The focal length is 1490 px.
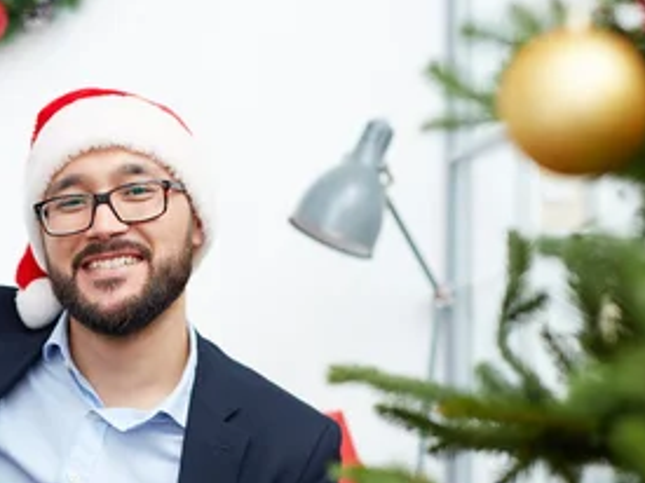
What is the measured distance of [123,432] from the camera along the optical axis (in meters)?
1.92

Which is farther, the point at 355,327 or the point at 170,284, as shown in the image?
the point at 355,327

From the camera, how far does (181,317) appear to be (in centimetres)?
204

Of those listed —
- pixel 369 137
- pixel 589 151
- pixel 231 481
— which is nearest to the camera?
pixel 589 151

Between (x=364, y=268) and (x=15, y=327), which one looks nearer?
(x=15, y=327)

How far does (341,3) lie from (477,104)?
2.20m

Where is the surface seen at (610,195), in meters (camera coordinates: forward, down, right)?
(2.26, -0.07, 0.43)

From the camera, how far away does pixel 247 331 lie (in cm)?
280

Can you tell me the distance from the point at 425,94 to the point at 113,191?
3.66ft

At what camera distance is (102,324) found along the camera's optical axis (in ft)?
6.36

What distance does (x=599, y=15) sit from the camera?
2.93ft

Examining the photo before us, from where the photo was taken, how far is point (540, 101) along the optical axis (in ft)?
2.38

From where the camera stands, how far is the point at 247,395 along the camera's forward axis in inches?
76.9

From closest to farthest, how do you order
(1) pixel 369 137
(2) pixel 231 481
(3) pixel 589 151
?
(3) pixel 589 151
(2) pixel 231 481
(1) pixel 369 137

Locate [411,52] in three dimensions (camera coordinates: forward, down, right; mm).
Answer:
(2995, -375, 176)

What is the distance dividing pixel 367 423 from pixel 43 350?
2.93 feet

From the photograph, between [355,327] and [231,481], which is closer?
[231,481]

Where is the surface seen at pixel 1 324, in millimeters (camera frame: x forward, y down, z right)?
(2094, 118, -457)

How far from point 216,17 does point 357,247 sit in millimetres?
659

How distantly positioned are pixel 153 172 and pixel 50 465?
0.43 m

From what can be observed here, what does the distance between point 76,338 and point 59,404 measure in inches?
4.1

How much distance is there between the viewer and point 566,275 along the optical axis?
0.91 meters

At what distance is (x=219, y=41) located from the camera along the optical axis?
291 centimetres
